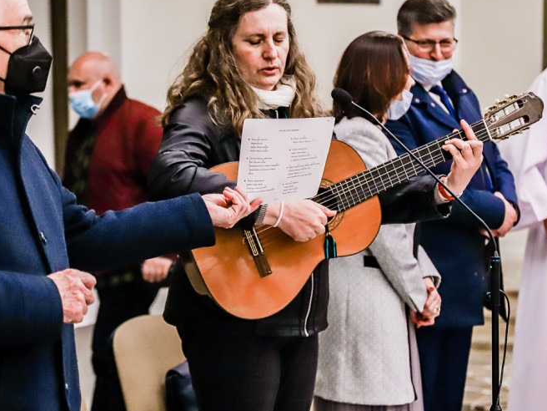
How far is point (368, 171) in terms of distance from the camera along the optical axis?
2.53 metres

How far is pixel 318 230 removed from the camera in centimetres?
233

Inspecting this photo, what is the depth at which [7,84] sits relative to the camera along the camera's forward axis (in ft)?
5.44

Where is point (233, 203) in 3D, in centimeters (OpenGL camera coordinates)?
(-10, 1, -209)

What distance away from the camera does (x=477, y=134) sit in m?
2.56

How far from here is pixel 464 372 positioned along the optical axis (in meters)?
3.30

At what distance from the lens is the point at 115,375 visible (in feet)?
9.55

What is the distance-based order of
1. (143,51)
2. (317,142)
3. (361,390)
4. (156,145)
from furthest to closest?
1. (143,51)
2. (156,145)
3. (361,390)
4. (317,142)

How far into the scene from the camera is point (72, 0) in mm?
5290

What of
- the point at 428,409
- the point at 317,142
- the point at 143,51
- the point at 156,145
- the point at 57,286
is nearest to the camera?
the point at 57,286

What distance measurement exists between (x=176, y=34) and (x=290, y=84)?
3.44 meters

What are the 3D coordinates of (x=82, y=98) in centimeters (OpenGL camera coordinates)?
(-100, 56, -438)

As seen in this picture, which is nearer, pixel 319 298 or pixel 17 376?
pixel 17 376

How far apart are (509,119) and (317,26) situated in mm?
4195

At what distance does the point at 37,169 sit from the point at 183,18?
423 cm

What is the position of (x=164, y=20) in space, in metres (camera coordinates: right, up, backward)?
(-0.74, 1.26, -5.71)

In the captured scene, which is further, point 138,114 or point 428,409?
point 138,114

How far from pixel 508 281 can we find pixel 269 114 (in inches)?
180

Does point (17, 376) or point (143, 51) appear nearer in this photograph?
point (17, 376)

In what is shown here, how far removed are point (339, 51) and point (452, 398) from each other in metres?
3.93

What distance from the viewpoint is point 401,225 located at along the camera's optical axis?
285cm

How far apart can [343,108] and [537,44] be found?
493 cm

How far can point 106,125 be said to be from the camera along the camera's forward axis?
4.18 metres
